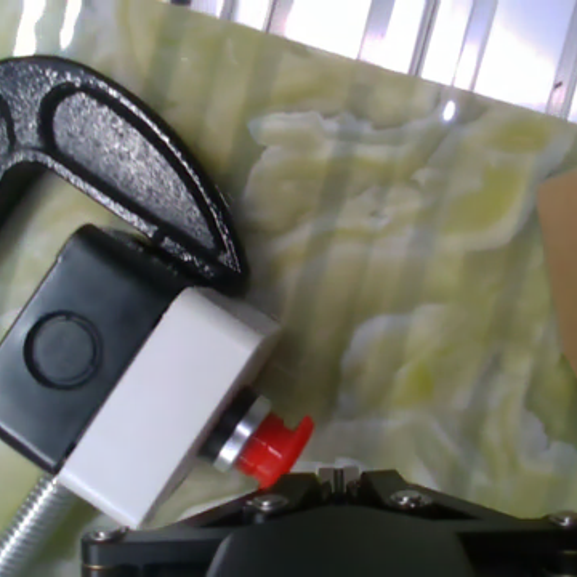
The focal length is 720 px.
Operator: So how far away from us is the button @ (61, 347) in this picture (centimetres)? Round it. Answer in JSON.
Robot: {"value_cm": 22}
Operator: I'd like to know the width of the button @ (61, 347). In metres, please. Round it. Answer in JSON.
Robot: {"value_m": 0.02}
